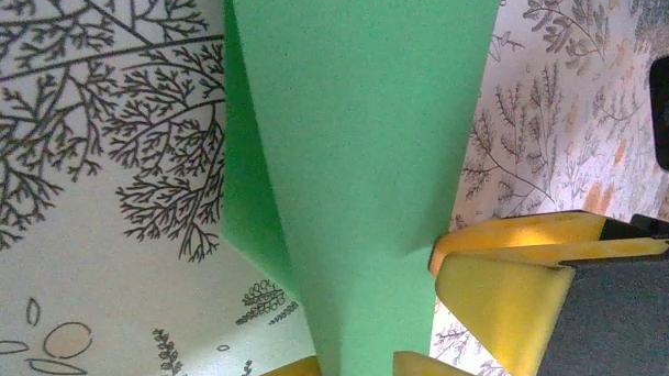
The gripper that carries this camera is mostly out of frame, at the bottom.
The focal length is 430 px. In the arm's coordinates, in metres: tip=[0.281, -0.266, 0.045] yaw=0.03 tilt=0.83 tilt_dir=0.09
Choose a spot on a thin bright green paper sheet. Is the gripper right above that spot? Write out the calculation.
Thin bright green paper sheet: at (363, 52)
Where the gripper would land: (280, 321)
Offset right in the image ≈ 0.028 m
Offset up in the image ≈ 0.064 m
Image right, in the arm's axes = (cos(yaw), sin(yaw)) = (cos(0.03), sin(0.03)) = (1.000, 0.030)
Image up, in the arm's axes = (-sin(yaw), cos(yaw)) = (-0.030, 1.000)
Move = offset right * image right + offset up * image up = 0.028 * (1.000, 0.030) + 0.064 * (-0.030, 1.000) = (0.026, 0.065) m
Target = tip + move = (0.281, -0.266) + (0.026, 0.065) = (0.307, -0.201) m
Length of the move = sqrt(0.026^2 + 0.065^2) = 0.070 m
Lined up (within 0.02 m)? 0.070 >= 0.02, so no
